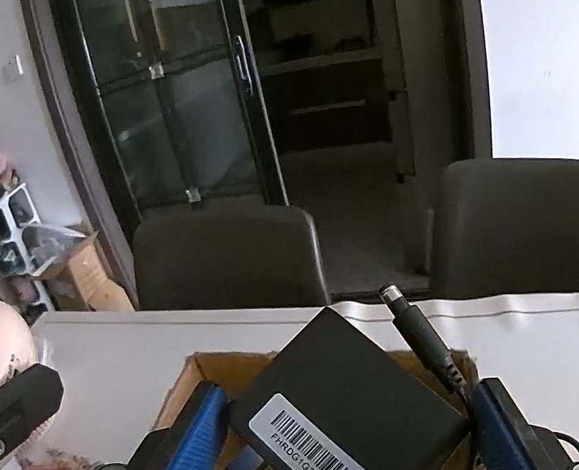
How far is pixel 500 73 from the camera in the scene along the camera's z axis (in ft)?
3.669

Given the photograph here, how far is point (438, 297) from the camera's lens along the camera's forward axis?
751mm

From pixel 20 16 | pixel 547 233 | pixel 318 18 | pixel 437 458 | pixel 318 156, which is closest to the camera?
pixel 437 458

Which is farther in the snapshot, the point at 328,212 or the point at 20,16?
the point at 328,212

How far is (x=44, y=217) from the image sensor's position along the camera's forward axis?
181.6 cm

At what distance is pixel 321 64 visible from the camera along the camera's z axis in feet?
9.937

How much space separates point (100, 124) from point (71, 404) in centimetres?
135.1

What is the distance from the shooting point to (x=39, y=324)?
0.790 metres

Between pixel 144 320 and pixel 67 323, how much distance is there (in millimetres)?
191

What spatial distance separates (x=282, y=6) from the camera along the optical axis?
2995 millimetres

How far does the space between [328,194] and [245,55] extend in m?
1.418

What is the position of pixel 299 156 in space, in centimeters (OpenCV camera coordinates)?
(7.2, -62.3, 346.3)

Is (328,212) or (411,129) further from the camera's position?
(328,212)

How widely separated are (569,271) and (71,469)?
819 millimetres

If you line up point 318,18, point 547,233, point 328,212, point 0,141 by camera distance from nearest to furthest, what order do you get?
point 547,233 < point 0,141 < point 328,212 < point 318,18

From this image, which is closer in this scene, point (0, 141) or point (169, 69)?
point (169, 69)

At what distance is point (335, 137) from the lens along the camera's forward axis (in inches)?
129.91

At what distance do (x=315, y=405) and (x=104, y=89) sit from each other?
1.768 meters

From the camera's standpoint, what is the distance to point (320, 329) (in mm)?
110

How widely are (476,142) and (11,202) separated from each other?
72.69 inches

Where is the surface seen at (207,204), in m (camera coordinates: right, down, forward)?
(-0.327, -0.124, 1.744)

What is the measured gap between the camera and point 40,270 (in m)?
1.667

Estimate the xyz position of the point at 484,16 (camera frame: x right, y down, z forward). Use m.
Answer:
(0.523, -0.634, 1.050)
